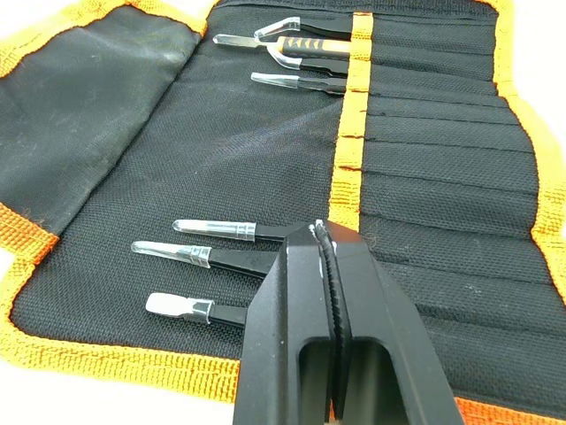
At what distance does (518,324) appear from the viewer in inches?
3.83

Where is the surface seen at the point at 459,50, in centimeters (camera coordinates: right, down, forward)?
(9.0, -8.1, 17.7)

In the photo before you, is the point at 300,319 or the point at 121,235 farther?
the point at 121,235

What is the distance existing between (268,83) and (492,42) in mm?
119

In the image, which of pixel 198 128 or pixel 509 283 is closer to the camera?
pixel 509 283

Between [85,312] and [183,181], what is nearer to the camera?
[85,312]

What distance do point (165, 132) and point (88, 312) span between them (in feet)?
0.262

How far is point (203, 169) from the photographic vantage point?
13.4 centimetres

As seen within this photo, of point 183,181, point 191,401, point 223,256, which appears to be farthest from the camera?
point 183,181

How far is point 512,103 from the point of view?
152mm

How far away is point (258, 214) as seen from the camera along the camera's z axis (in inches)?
4.79

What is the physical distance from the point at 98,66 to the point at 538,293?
0.207 m

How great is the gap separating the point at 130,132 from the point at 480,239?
0.462ft

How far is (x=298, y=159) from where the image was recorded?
0.133m

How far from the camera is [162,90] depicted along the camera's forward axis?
0.167m

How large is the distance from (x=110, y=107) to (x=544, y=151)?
0.590ft

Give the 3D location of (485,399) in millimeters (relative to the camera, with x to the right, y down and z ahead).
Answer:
(51, 48, 87)

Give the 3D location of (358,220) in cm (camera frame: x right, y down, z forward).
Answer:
(2.5, 0.4, 11.8)

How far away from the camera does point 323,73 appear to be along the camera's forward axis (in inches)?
6.79

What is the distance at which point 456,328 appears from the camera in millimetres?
97

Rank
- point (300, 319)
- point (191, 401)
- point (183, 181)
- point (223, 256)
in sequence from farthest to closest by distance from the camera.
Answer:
1. point (183, 181)
2. point (223, 256)
3. point (191, 401)
4. point (300, 319)

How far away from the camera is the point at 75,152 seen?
13.9cm

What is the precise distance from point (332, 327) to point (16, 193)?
12.6 centimetres
